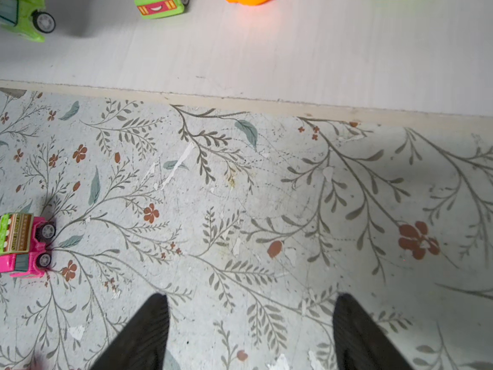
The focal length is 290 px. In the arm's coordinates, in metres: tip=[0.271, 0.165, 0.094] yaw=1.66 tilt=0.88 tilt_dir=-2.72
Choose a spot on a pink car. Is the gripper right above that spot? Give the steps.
Pink car: at (24, 246)
Where the gripper would land: (302, 286)
Offset right in the image ≈ -0.221 m
Offset up in the image ≈ 0.026 m
Image right, in the arm's axes = (cos(yaw), sin(yaw)) = (cos(1.66), sin(1.66)) = (-0.089, 0.996)
Image up, in the arm's axes = (-sin(yaw), cos(yaw)) = (-0.996, -0.089)
Move = offset right · image right + offset up · image up = -0.221 · (-0.089, 0.996) + 0.026 · (-0.996, -0.089) = (-0.006, -0.222) m
New position = tip + move = (0.271, 0.165) + (-0.006, -0.222) = (0.265, -0.057) m
Length of the move = √((-0.006)² + (-0.222)²) = 0.222 m
Lined up (within 0.02 m)? 0.222 ≥ 0.02, so no
